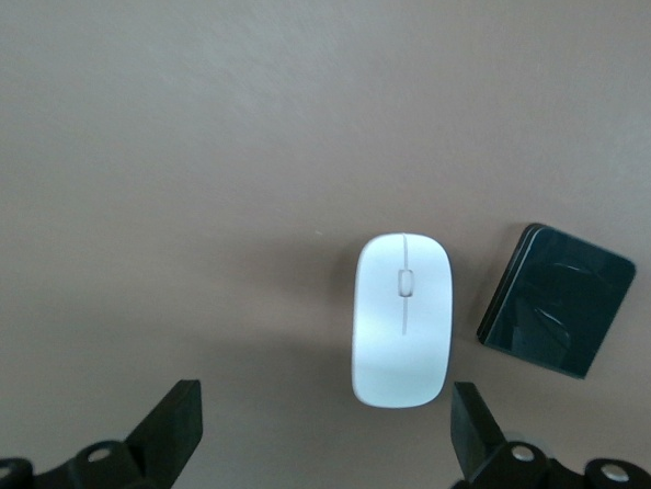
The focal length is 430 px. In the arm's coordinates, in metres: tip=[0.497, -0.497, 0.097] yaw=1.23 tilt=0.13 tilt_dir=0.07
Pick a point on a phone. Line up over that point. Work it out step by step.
Phone: pixel (557, 315)
Where the gripper would land: (329, 295)
Offset right in the image ~ 0.138 m
Offset up in the image ~ -0.010 m
Image right, in the arm's axes = (cos(yaw), sin(yaw)) = (cos(1.23), sin(1.23)) = (0.334, 0.942)
Image up, in the arm's axes = (-sin(yaw), cos(yaw)) = (-0.942, 0.334)
Move = offset right * image right + offset up * image up = 0.138 * (0.334, 0.942) + (-0.010) * (-0.942, 0.334) = (0.056, 0.127) m
Goal = tip + move = (0.497, -0.497) + (0.056, 0.127) = (0.553, -0.370) m
Length of the move = sqrt(0.056**2 + 0.127**2) = 0.139 m
Already lined up (within 0.02 m)? 0.139 >= 0.02, so no
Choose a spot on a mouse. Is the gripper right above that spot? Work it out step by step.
Mouse: pixel (400, 319)
Where the gripper would land: (329, 295)
Offset right in the image ~ 0.042 m
Offset up in the image ~ -0.008 m
Image right, in the arm's axes = (cos(yaw), sin(yaw)) = (cos(1.23), sin(1.23)) = (0.334, 0.942)
Image up, in the arm's axes = (-sin(yaw), cos(yaw)) = (-0.942, 0.334)
Move = offset right * image right + offset up * image up = 0.042 * (0.334, 0.942) + (-0.008) * (-0.942, 0.334) = (0.022, 0.037) m
Goal = tip + move = (0.497, -0.497) + (0.022, 0.037) = (0.519, -0.460) m
Length of the move = sqrt(0.022**2 + 0.037**2) = 0.043 m
Lined up (within 0.02 m)? 0.043 >= 0.02, so no
